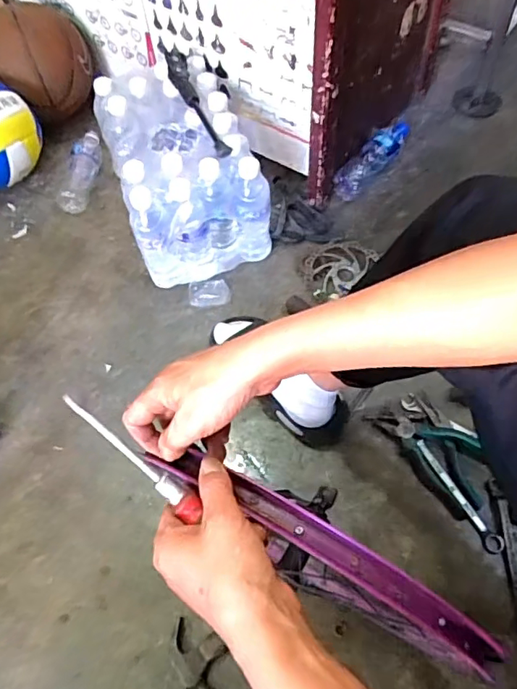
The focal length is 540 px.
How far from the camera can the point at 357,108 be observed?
1080 mm

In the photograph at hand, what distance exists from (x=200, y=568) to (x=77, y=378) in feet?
2.13

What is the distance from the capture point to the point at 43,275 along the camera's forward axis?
3.461 ft

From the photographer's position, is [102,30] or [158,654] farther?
[102,30]

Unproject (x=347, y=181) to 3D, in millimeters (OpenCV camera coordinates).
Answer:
(183, -334, 1102)

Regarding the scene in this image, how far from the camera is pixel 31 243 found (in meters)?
1.09

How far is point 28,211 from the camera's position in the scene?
3.712 feet

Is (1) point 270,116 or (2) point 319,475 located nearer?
(2) point 319,475

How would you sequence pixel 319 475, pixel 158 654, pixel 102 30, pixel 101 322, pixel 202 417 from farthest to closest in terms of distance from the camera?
pixel 102 30
pixel 101 322
pixel 319 475
pixel 158 654
pixel 202 417

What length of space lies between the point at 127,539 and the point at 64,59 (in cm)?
97.5

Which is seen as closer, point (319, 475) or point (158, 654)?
point (158, 654)

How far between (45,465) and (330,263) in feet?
2.00

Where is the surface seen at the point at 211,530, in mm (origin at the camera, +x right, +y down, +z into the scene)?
(-32, 123, 357)

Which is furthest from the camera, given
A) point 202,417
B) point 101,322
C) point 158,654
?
point 101,322

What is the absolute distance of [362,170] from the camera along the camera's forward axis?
112.8cm

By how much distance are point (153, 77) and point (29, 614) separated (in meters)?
0.94

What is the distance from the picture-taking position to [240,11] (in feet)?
3.02

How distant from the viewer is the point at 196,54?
1.04m

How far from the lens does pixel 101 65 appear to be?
124.8 centimetres

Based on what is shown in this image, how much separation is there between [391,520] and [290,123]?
2.458ft

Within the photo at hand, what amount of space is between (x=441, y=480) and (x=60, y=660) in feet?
1.95

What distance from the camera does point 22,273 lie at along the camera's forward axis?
3.477 ft

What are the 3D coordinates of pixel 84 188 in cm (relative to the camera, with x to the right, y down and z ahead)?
(-37.0, -33.1, 114.2)
